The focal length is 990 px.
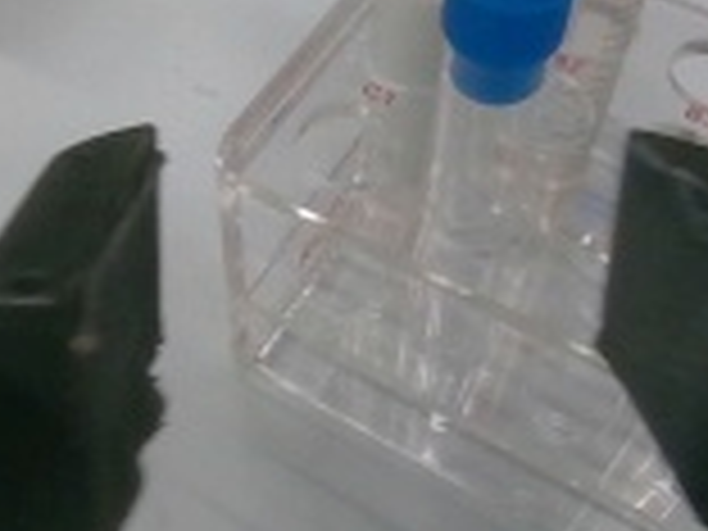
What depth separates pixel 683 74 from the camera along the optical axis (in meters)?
0.173

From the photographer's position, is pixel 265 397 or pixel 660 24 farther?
pixel 265 397

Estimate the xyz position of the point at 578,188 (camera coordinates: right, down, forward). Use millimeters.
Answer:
(37, -13, 166)

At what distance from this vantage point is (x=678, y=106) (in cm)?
16.9

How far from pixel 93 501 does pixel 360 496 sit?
0.135m

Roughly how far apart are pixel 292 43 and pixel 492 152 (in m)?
0.141

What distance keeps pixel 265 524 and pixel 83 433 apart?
0.438 feet

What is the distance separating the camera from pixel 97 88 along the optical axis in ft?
0.846

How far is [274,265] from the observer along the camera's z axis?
0.731 feet

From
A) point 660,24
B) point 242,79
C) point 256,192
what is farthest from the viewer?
point 242,79

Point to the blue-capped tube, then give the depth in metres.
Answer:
(506,97), 0.130 metres

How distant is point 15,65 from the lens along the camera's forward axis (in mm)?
261

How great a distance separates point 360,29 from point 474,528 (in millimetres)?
99

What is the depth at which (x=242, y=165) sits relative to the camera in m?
0.158

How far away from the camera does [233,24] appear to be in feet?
0.898

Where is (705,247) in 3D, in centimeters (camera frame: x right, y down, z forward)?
(2.9, -0.2, 8.3)

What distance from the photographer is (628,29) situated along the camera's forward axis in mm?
173

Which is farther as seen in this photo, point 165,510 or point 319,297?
point 319,297
